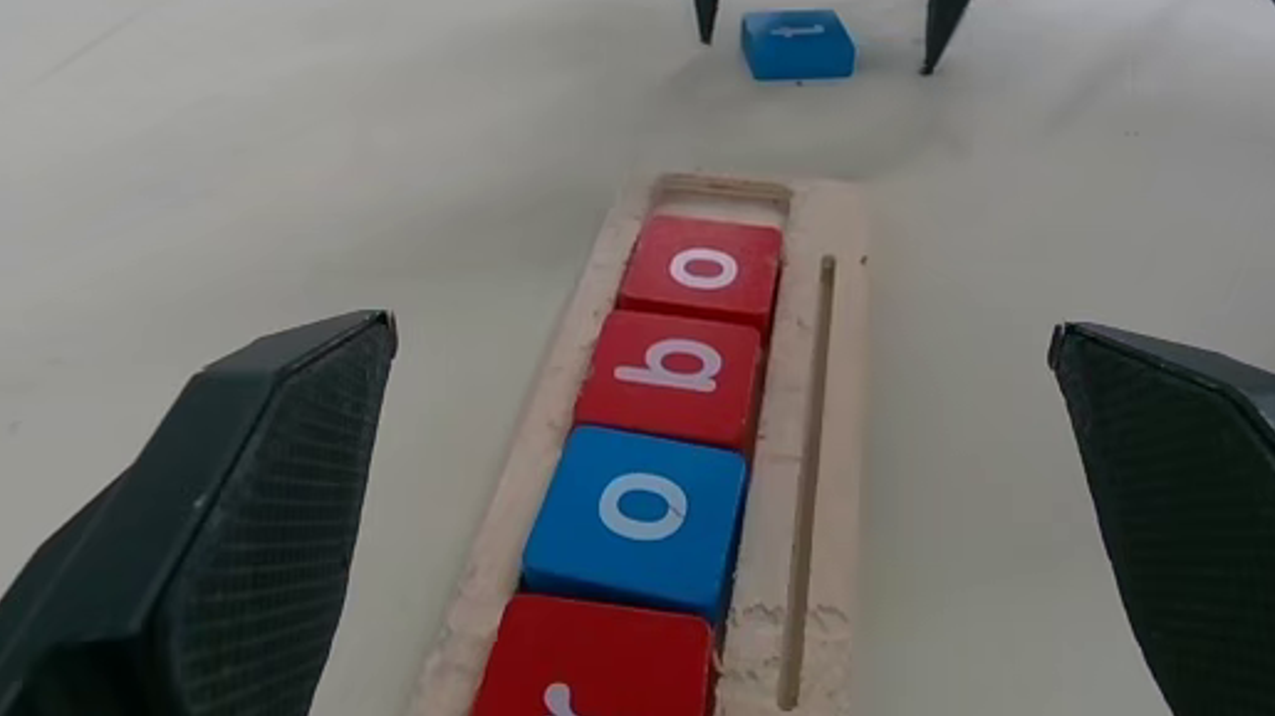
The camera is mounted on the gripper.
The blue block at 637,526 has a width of 31 millimeters.
